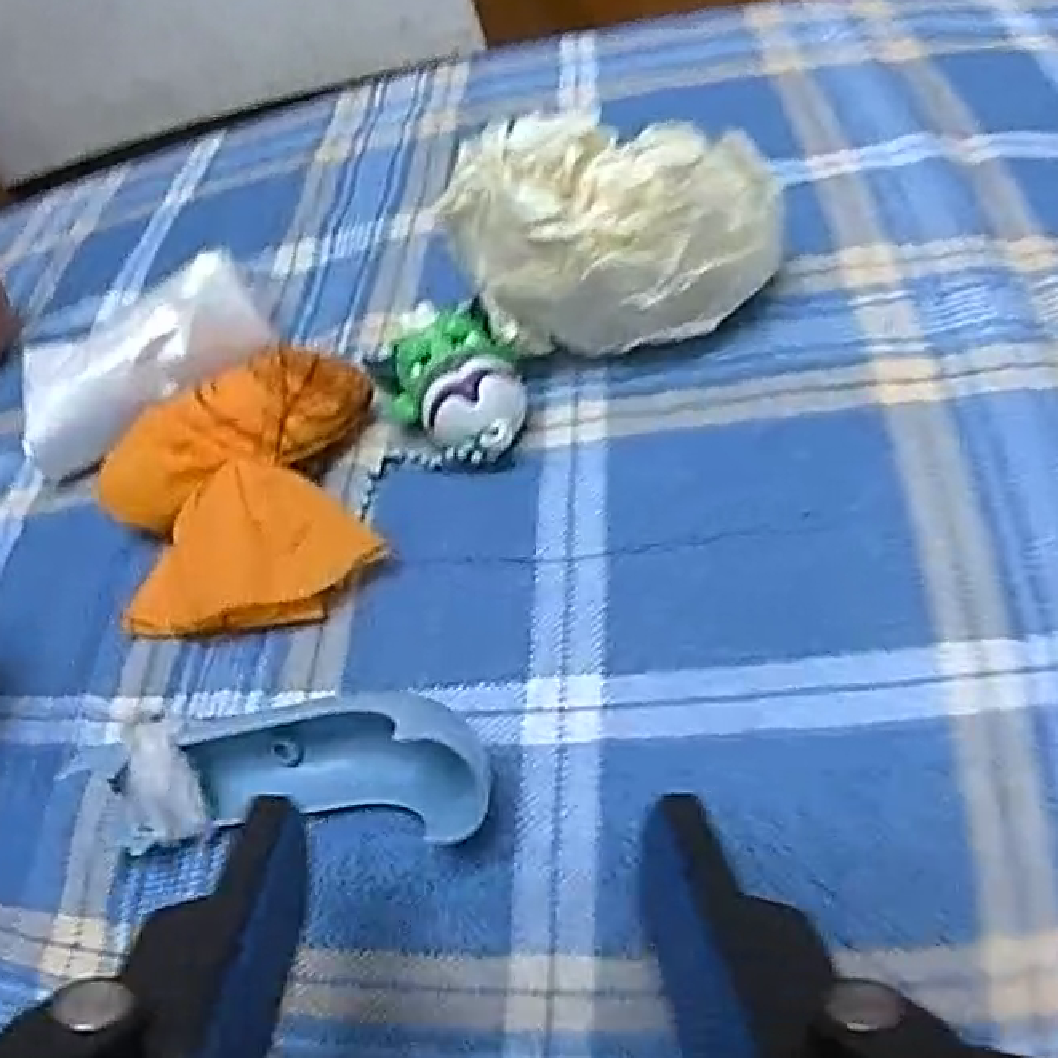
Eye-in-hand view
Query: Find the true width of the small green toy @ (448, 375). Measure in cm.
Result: 2.6 cm.
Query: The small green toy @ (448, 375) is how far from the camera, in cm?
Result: 19.1 cm.
